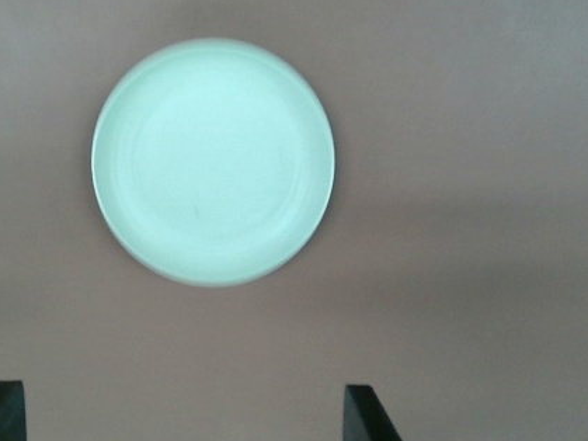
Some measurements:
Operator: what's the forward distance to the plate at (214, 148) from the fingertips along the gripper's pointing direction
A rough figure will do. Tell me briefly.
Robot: I'd say 36cm.
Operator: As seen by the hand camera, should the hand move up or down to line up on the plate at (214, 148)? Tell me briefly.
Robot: Up.
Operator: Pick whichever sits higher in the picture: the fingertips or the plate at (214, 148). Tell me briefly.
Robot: The plate at (214, 148) is higher in the picture.
